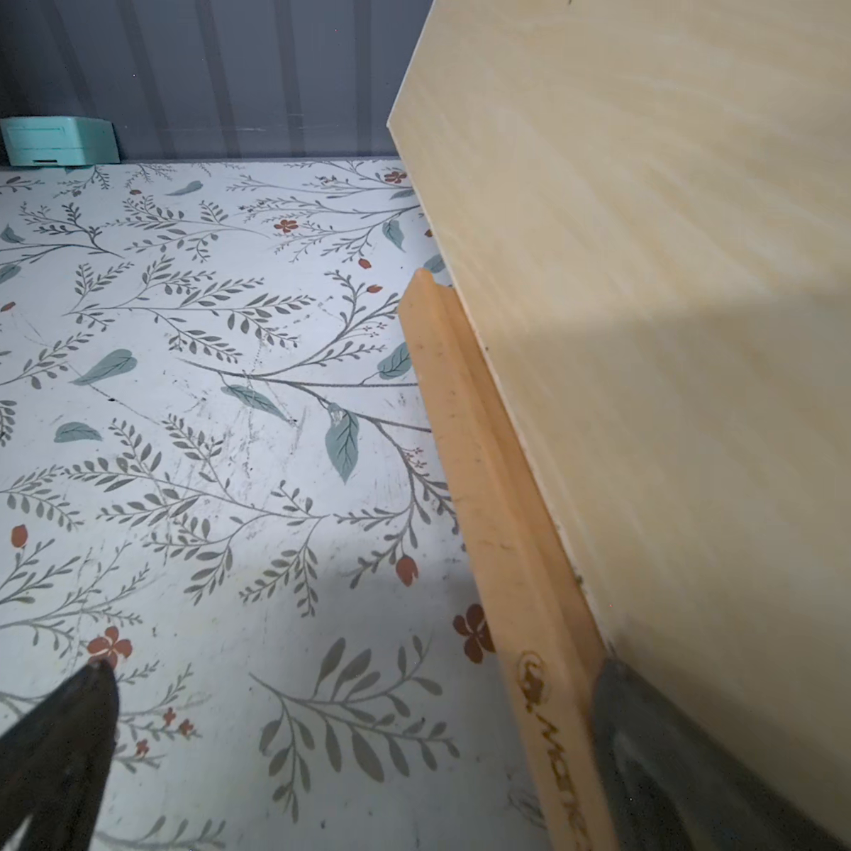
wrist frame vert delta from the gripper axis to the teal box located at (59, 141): 10.1 cm up
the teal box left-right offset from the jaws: 22.6 cm to the left
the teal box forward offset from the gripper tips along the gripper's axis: 33.8 cm
